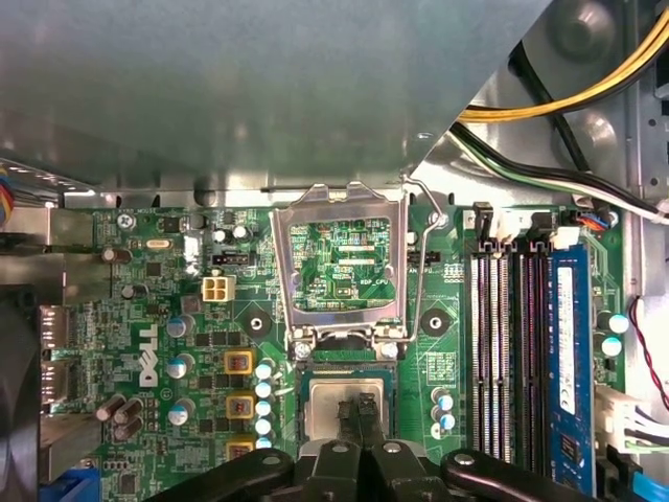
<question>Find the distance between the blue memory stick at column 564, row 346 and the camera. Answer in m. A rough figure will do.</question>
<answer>0.15 m</answer>
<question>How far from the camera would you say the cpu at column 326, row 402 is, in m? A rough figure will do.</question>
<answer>0.17 m</answer>
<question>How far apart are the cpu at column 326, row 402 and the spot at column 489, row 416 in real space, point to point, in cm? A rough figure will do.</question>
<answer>7 cm</answer>
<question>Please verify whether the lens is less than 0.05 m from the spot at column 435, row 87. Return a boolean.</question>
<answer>false</answer>
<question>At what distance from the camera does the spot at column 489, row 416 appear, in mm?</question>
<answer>171 mm</answer>
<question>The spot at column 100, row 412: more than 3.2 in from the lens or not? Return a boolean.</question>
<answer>true</answer>
